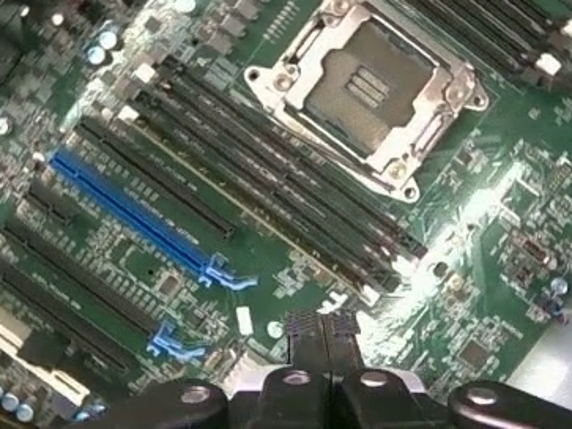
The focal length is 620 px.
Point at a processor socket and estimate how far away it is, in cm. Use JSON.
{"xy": [364, 85], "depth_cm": 29.9}
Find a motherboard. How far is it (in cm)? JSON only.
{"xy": [279, 109], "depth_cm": 29.9}
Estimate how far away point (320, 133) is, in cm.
29.9
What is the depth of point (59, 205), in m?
0.29
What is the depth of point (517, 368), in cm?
32.1
